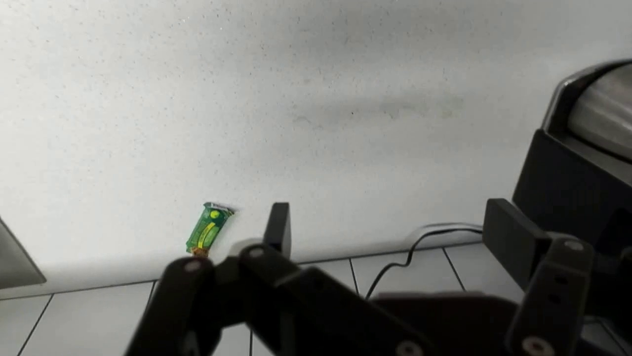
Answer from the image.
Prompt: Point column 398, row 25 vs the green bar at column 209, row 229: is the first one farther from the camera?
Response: no

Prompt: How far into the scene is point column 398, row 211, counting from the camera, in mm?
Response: Maybe 704 millimetres.

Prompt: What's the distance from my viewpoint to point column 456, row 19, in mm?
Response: I'd estimate 499 millimetres.

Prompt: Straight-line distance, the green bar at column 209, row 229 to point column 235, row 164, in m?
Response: Roughly 0.135 metres.

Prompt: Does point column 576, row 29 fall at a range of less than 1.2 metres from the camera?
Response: yes

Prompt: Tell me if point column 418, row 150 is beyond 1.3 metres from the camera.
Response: no

